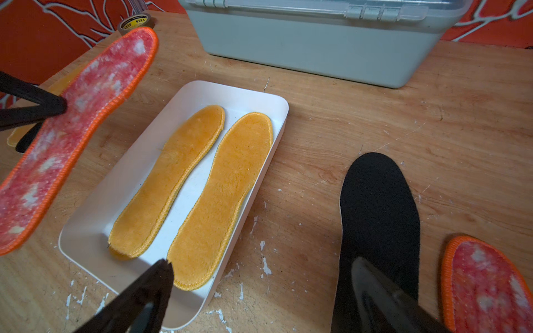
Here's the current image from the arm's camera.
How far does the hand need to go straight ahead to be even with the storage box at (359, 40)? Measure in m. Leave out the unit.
0.25
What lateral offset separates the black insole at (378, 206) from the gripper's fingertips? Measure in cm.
right by 13
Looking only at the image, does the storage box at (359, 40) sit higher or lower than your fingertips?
higher
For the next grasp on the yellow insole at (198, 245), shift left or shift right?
left
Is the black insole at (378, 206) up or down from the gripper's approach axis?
down
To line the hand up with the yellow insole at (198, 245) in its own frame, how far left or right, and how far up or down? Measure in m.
left by 0.07 / down by 0.09
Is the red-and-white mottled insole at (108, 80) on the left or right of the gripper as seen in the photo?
left
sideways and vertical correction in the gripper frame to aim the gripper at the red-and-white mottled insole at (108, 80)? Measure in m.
left by 0.16 / up by 0.07
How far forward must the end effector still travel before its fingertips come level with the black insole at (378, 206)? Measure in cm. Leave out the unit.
11
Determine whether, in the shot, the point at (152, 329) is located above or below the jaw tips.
below
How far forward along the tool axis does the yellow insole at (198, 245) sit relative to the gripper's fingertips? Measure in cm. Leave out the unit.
9
